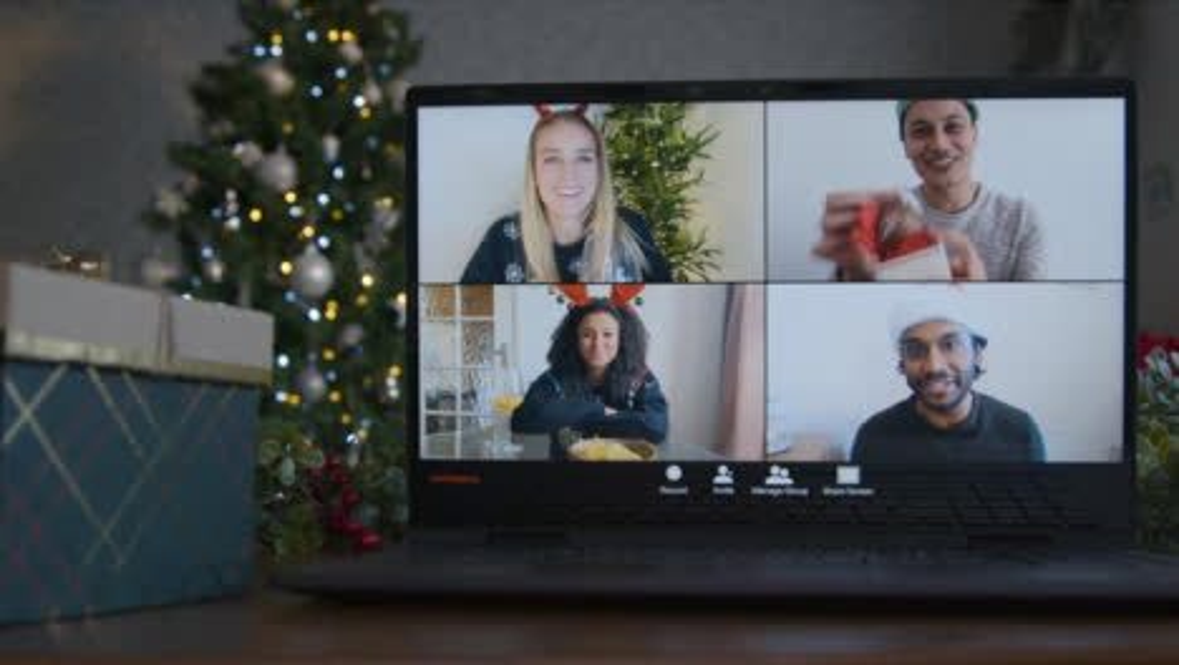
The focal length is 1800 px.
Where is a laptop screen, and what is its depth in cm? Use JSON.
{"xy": [764, 288], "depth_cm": 88.4}
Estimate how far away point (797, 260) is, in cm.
88.6
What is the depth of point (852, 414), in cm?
87.9
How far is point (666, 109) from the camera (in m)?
0.90
